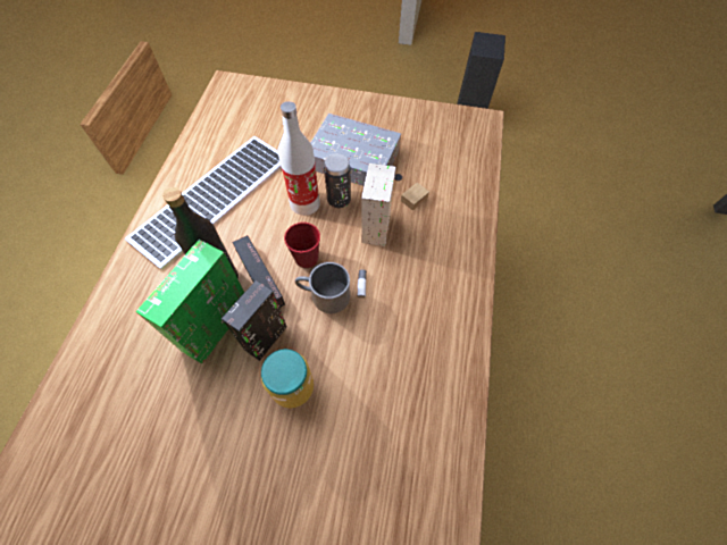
Operator: What is the Euclidean distance between the keyboard seen at column 209, row 199 and the jar seen at column 337, row 179 (millimetres)? Number only.
Robot: 341
Operator: For this image, is the camera closer to the surface at column 165, row 148 or not, when compared with the jar seen at column 337, row 179? Return a boolean.
Robot: false
Operator: Let me know the depth of the keyboard seen at column 209, row 199. Answer in millimetres. Number only.
Robot: 1067
Operator: What's the range from the camera to the box seen at column 354, row 145 (millimetres)? Number only.
Robot: 1104
Operator: Straight-line distance, the surface at column 502, row 500 to the box seen at column 354, row 145 (millimetres)? Number only.
Robot: 1171
